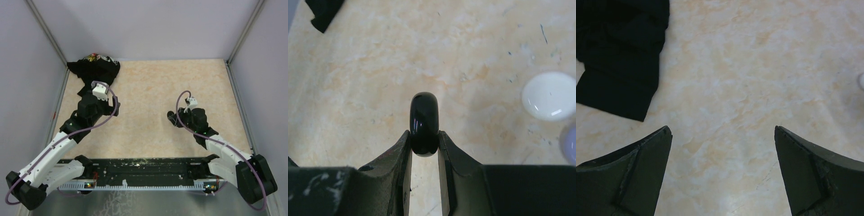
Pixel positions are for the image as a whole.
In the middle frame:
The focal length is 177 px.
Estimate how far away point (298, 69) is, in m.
0.489
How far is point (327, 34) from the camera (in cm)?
44.2
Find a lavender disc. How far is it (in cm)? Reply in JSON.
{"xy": [569, 143], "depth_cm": 15.6}
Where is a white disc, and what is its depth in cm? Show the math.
Location: (550, 96)
Opposite edges: (548, 72), (548, 120)
Apparent size = 120 − 72 = 48 px
Real size ≈ 4.8 cm
Depth = focal length × real size ÷ apparent size = 177 × 4.8 ÷ 48 = 17.7 cm
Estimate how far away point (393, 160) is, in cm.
8.6
